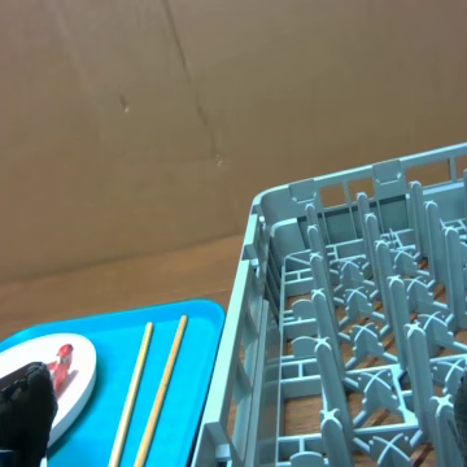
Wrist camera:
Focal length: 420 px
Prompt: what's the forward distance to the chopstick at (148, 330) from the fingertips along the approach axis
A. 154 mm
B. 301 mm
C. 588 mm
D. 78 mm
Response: B

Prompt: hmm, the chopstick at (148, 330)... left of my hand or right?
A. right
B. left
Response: B

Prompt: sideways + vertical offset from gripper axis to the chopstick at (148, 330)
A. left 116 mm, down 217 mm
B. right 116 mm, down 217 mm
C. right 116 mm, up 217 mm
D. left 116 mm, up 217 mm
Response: A

